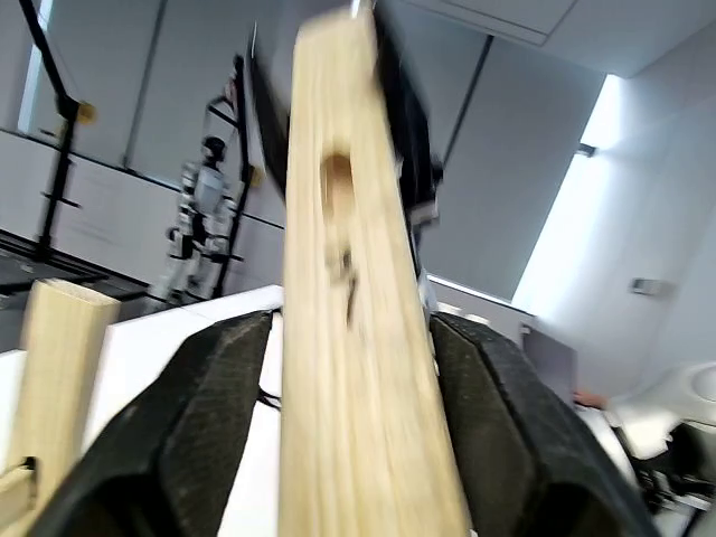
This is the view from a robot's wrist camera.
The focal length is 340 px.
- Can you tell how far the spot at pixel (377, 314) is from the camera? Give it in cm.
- The spot at pixel (377, 314) appears at a camera distance of 8.9 centimeters.
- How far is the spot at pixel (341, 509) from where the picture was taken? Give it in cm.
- From the lens, the spot at pixel (341, 509) is about 7.5 centimeters away.
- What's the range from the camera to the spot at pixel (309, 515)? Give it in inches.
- The spot at pixel (309, 515) is at a depth of 3.0 inches.
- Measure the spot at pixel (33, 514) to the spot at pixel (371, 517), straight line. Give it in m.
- From the spot at pixel (33, 514) to the spot at pixel (371, 517) it is 0.243 meters.
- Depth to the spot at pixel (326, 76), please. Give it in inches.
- From where the picture was taken, the spot at pixel (326, 76) is about 5.2 inches away.
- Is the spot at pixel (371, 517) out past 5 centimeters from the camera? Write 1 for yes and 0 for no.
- 1
